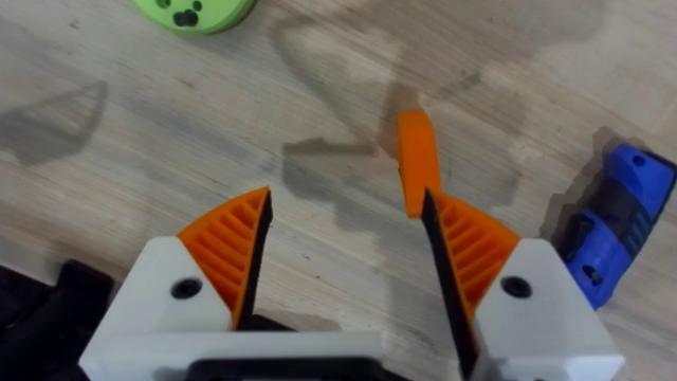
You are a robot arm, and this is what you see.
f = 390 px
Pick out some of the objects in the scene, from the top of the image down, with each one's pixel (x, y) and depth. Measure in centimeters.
orange block: [418, 156], 22.8 cm
blue plastic tool: [601, 241], 27.8 cm
orange block: [226, 242], 11.6 cm
orange block: [477, 245], 11.1 cm

